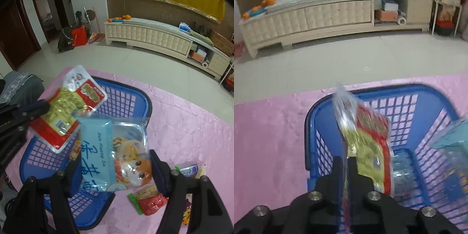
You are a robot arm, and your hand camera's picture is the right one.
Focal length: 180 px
In camera coordinates, the spot at pixel (x=402, y=98) has a depth of 22.2 centimetres.
A string stretched from the spot at pixel (x=466, y=188) to the spot at pixel (x=337, y=202) would measure 16.6 centimetres.
In this image, the depth of the spot at pixel (x=337, y=202) is roughly 7.7 centimetres.
Going straight from the spot at pixel (x=236, y=95) to the spot at pixel (x=450, y=38) covers 193.4 centimetres.
The distance between the lens and the spot at pixel (x=350, y=177) is 9.8 centimetres.
